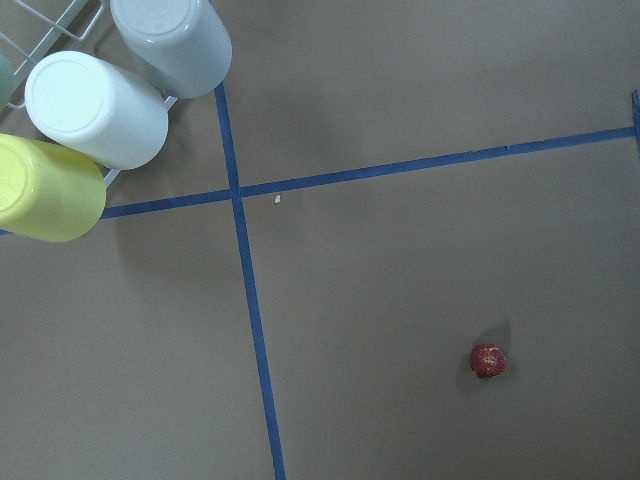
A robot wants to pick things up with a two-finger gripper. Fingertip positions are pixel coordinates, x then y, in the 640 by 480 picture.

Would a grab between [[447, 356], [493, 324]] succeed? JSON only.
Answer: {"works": false, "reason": "slips"}

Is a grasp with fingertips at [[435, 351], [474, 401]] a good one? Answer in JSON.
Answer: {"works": false, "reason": "misses"}

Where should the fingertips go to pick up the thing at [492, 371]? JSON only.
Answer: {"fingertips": [[466, 382], [495, 333]]}

